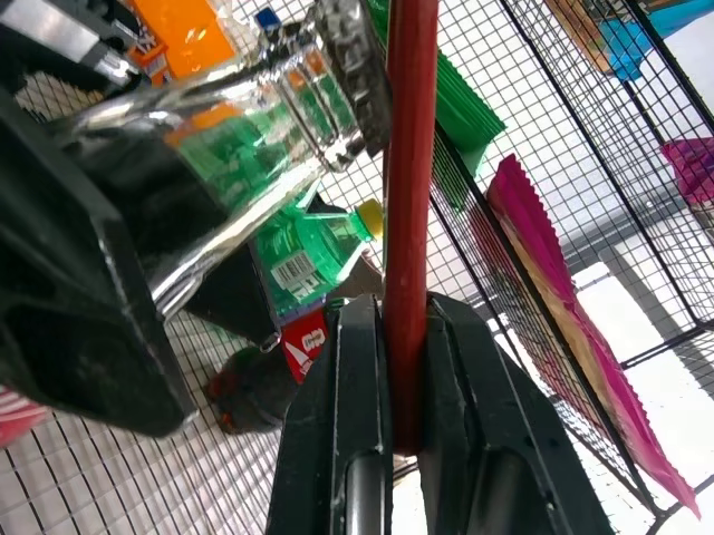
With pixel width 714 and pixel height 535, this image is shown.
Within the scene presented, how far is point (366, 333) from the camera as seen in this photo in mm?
77

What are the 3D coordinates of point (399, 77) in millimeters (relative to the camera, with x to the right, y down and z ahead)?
(8, -32, 75)

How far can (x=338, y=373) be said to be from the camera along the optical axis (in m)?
0.07

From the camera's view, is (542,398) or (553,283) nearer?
(542,398)

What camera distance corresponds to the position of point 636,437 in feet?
0.56

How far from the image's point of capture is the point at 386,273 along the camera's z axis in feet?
0.24

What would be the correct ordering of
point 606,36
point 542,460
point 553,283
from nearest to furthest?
point 542,460 → point 553,283 → point 606,36

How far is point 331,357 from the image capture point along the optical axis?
73mm

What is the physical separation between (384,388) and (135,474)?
0.20 meters

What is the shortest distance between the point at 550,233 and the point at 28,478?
22.4 centimetres

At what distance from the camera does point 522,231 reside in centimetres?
18.2

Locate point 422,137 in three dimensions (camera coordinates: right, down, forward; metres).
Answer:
(0.012, -0.021, 0.072)

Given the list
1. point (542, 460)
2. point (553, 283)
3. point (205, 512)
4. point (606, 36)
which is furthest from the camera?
point (606, 36)

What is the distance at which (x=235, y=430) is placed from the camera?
0.28 meters

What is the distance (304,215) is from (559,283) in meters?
0.21

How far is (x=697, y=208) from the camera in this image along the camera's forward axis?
12.44 inches

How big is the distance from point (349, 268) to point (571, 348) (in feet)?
0.57

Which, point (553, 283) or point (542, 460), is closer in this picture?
point (542, 460)

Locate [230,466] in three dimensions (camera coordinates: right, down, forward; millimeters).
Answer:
(-76, 128, 277)

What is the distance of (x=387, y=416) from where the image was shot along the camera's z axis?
63 mm

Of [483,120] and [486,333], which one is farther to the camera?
[483,120]

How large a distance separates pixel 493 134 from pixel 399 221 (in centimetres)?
14.1
